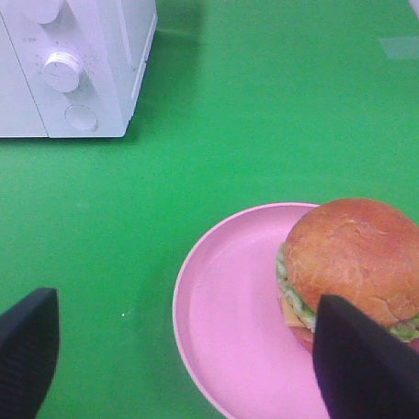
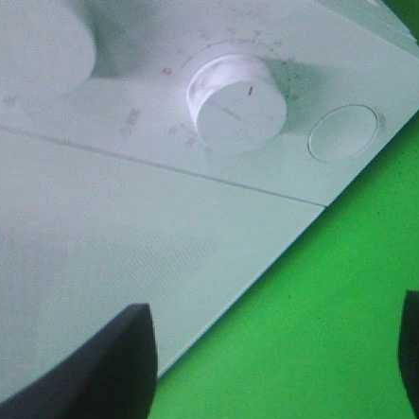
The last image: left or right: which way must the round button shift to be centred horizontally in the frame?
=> left
